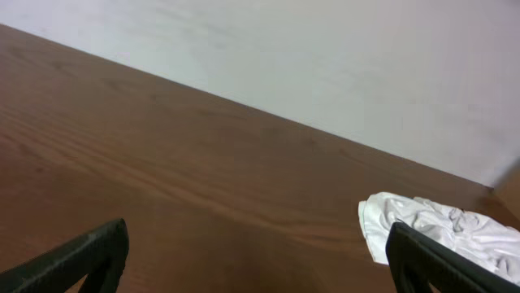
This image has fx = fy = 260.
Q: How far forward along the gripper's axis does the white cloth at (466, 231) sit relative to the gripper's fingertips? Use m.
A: Something like 0.225 meters.
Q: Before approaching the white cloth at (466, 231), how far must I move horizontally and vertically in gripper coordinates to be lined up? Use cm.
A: It's 30.3 centimeters to the right and 20.1 centimeters down.
